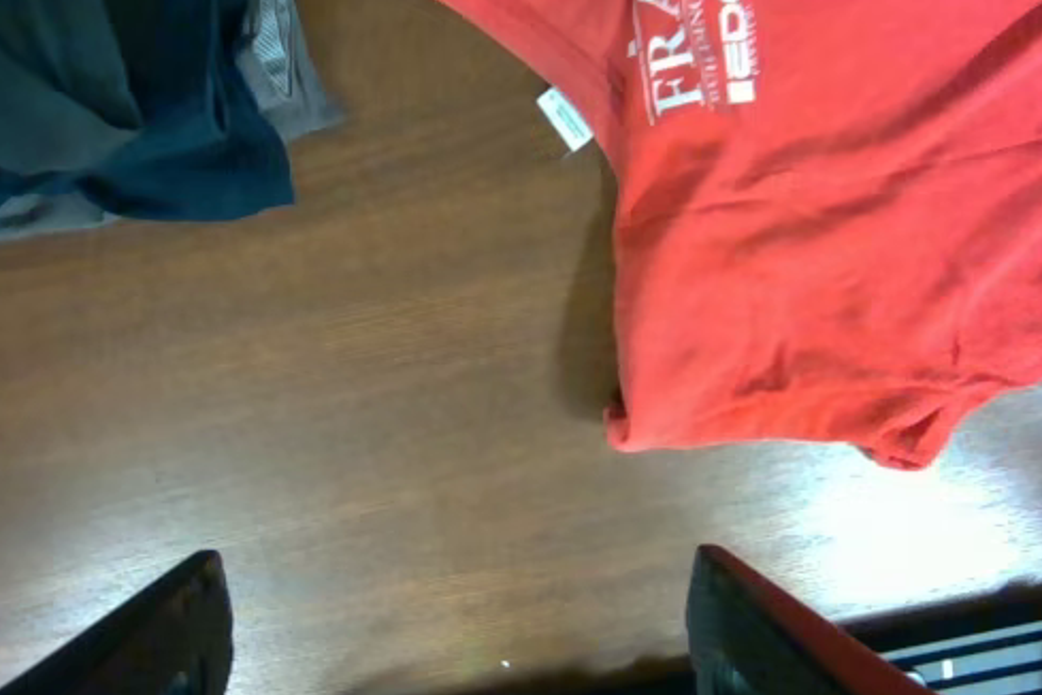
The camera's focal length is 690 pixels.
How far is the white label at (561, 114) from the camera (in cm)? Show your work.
Real size ≈ 3.2 cm
Edge pixels: (546, 94), (583, 143)
Size in the image = sqrt((583 - 546)^2 + (143 - 94)^2) = 61 px
Distance from the camera = focal length * real size / size in the image = 690 * 3.2 / 61 = 36.2 cm
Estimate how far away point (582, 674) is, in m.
0.430
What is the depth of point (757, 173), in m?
0.369
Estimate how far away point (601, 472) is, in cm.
40.3
